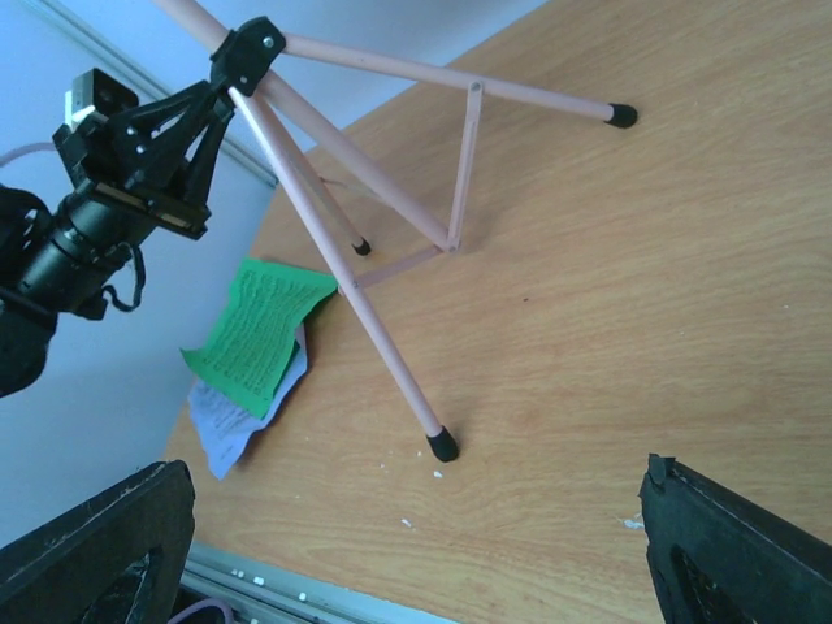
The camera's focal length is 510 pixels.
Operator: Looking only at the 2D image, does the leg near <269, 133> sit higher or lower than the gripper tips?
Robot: Higher
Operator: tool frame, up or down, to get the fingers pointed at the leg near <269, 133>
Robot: Up
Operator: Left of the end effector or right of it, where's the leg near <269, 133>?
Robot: Left
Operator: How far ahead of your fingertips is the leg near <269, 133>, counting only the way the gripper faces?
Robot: About 0.288 metres
